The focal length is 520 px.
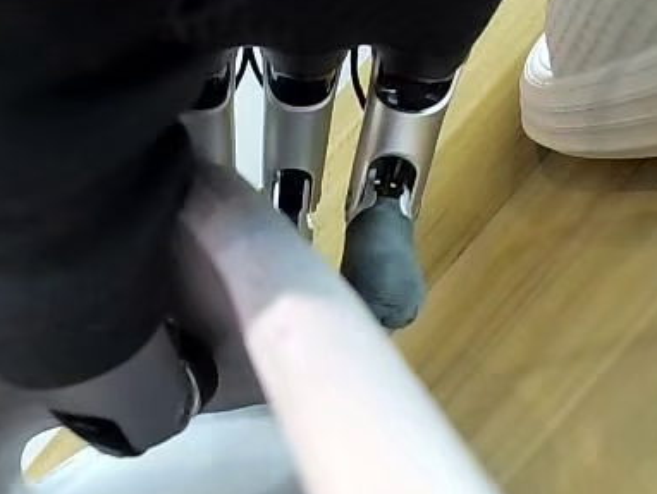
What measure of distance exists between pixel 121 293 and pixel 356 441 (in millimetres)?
34

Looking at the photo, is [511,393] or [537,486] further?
[511,393]

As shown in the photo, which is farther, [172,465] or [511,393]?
[511,393]

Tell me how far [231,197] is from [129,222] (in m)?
0.020

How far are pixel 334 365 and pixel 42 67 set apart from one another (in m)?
0.045

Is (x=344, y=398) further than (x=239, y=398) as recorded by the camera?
No

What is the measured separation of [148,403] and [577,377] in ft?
0.345

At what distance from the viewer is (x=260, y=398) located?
10.7cm

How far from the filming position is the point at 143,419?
0.081 m

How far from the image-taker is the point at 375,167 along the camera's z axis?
0.388 feet

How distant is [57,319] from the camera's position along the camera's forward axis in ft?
0.194

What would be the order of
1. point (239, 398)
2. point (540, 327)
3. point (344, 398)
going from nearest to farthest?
point (344, 398) → point (239, 398) → point (540, 327)

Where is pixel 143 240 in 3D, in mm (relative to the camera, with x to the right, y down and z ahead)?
(-24, -1, 65)

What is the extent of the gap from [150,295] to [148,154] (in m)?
0.021

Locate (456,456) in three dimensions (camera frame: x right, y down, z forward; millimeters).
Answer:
(15, 25, 65)

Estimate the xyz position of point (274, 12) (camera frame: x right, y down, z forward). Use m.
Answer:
(-0.007, -0.029, 0.065)

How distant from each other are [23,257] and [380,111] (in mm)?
77

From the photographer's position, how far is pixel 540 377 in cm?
14.5

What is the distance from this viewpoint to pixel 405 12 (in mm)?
71

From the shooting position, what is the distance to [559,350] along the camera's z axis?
14.8 centimetres

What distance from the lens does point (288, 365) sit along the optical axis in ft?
0.208

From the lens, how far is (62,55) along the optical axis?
4.4 centimetres

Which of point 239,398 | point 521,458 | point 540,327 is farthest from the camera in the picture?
point 540,327
